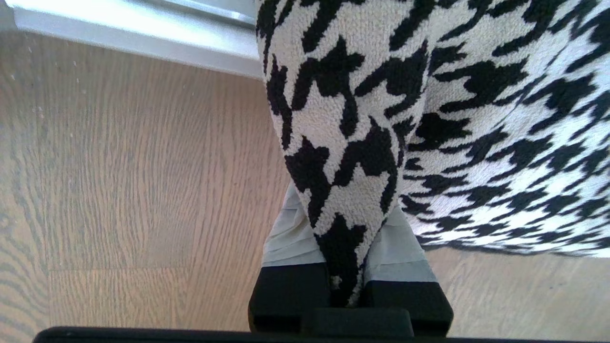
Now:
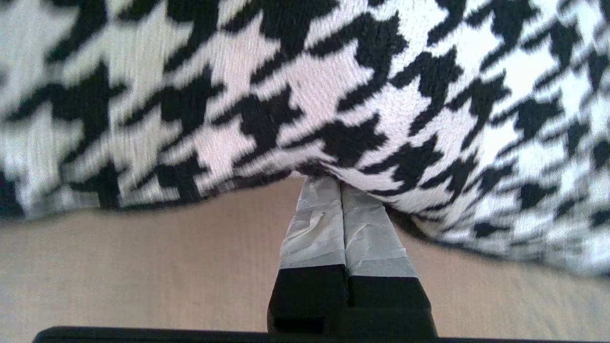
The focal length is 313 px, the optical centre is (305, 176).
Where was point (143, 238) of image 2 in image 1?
[196, 127]
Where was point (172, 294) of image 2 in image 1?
[216, 175]
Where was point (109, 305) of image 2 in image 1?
[167, 177]
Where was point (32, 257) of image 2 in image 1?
[103, 130]
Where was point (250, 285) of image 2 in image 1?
[277, 176]
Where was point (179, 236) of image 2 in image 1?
[226, 130]
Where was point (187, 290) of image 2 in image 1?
[228, 174]
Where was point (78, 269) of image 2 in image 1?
[142, 146]
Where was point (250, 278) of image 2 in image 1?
[278, 171]
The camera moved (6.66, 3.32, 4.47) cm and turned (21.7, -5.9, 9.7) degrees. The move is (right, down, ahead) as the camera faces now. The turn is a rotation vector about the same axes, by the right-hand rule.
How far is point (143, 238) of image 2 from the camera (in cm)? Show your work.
Same point in image 1: (196, 127)
Lens distortion: small
With the camera's turn undone = (196, 127) rotated by (-21.7, 5.9, -9.7) degrees = (233, 263)
Disparity in x = 233 - 143 = 90 px
Pixels from centre = 233 - 305 = -72 px
Depth = (focal length * move right - pixels from centre * move ahead) / disparity = (313 * 6.66 - (-72) * 4.47) / 90 = (2084.58 - (-321.84)) / 90 = 2406.42 / 90 = 26.7 cm
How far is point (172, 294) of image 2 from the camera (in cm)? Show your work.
Same point in image 1: (216, 175)
Lens distortion: small
With the camera's turn undone = (216, 175) rotated by (-21.7, 5.9, -9.7) degrees = (256, 311)
Disparity in x = 256 - 172 = 84 px
Pixels from centre = 256 - 305 = -49 px
Depth = (focal length * move right - pixels from centre * move ahead) / disparity = (313 * 6.66 - (-49) * 4.47) / 84 = (2084.58 - (-219.03)) / 84 = 2303.61 / 84 = 27.4 cm
